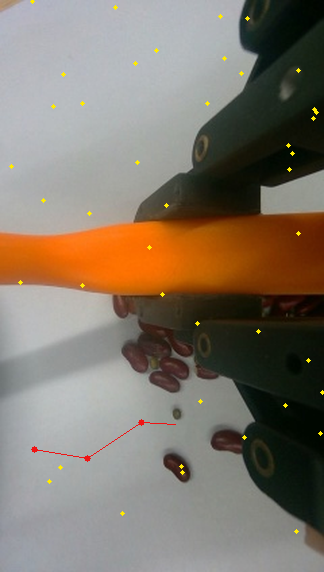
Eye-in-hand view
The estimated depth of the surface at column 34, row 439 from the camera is 15.0 centimeters.
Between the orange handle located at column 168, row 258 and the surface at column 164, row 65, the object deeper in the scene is the surface at column 164, row 65.
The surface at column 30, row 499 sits 14.4 centimeters from the camera.
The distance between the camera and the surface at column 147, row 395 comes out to 14.5 centimeters.
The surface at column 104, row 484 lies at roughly 13.9 centimeters from the camera.
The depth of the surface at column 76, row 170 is 18.4 centimeters.
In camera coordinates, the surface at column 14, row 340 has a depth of 16.5 centimeters.
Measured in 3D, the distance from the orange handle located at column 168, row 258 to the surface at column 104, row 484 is 12.3 centimeters.
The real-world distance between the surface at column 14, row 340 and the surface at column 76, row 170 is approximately 10.9 centimeters.
